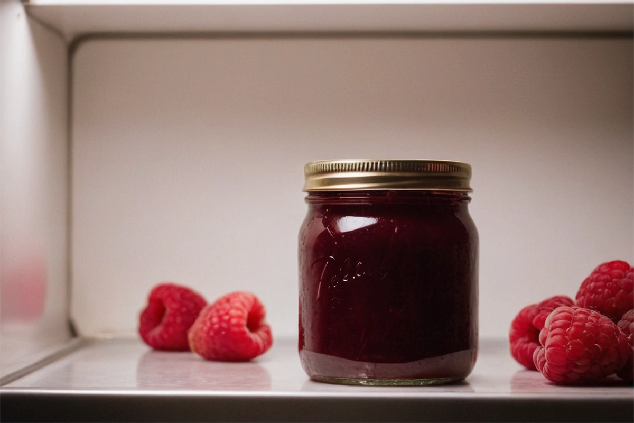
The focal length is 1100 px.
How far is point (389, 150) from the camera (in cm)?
57.7
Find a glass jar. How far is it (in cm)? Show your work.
Position in the image: (388, 272)
Endpoints: (388, 162), (388, 384)
Span in pixels = 384 - 162 = 222 px
Actual span ~ 8.4 cm
Distance = focal length * actual span / span in pixels = 1100 * 8.4 / 222 = 41.6 cm
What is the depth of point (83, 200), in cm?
58.6
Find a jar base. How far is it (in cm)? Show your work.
Position in the image: (385, 381)
Endpoints: (310, 377), (462, 380)
Span in pixels = sqrt((462 - 310)**2 + (380 - 377)**2) = 152 px
Actual span ~ 5.7 cm
Distance = focal length * actual span / span in pixels = 1100 * 5.7 / 152 = 41.2 cm
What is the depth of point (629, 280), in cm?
44.2
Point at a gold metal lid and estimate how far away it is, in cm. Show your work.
Position in the image: (387, 175)
Endpoints: (304, 174), (469, 175)
Span in pixels = sqrt((469 - 304)**2 + (175 - 174)**2) = 165 px
Actual span ~ 6.3 cm
Distance = focal length * actual span / span in pixels = 1100 * 6.3 / 165 = 42.0 cm
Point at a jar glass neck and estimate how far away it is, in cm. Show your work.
Position in the image: (387, 197)
Endpoints: (305, 197), (470, 197)
Span in pixels = 470 - 305 = 165 px
Actual span ~ 6.3 cm
Distance = focal length * actual span / span in pixels = 1100 * 6.3 / 165 = 42.0 cm
